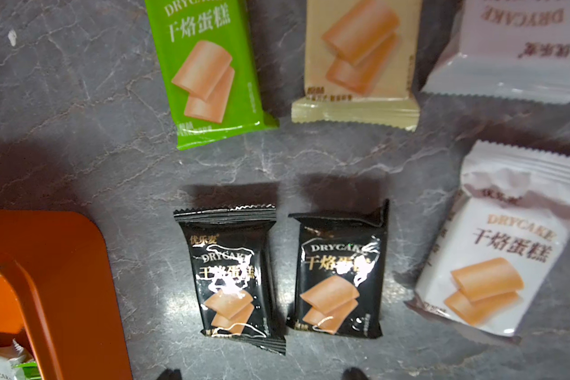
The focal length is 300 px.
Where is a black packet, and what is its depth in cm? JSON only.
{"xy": [341, 240], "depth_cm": 14.2}
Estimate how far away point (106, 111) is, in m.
0.17
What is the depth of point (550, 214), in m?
0.13
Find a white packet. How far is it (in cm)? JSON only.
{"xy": [527, 195], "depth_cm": 13.0}
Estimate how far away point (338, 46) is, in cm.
12.4
